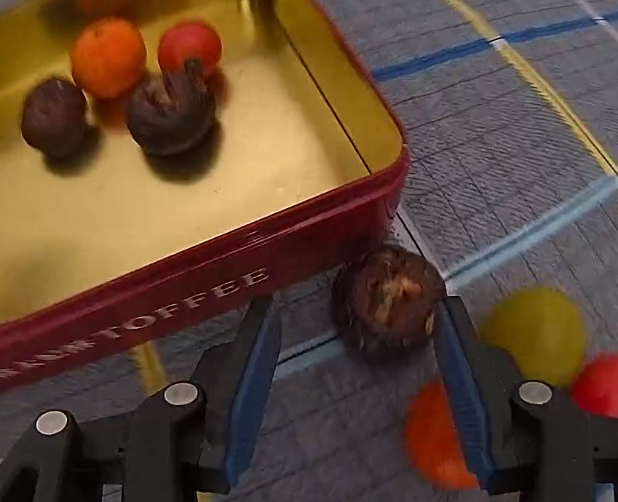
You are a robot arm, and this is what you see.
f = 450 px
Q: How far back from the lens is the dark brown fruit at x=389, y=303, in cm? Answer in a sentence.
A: I'd say 13.6 centimetres.
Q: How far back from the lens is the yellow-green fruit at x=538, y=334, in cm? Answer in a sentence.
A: I'd say 12.4 centimetres.
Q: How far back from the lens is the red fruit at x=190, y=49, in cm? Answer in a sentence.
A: I'd say 18.4 centimetres.
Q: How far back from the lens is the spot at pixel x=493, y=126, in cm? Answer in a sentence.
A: I'd say 19.3 centimetres.
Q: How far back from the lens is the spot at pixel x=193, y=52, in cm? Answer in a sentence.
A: I'd say 18.5 centimetres.
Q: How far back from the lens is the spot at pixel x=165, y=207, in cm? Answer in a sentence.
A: I'd say 17.8 centimetres.
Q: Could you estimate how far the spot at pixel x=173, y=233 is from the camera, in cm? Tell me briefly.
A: Somewhere near 17.3 centimetres.
